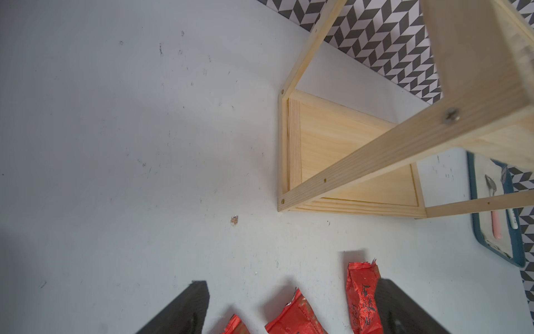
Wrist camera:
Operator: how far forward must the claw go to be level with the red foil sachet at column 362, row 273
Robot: Close to 128 mm.
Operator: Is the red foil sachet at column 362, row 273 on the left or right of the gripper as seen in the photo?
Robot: Easy: right.
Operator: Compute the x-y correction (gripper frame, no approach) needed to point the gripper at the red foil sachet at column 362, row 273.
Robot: Move the gripper 118 mm right and 155 mm down.
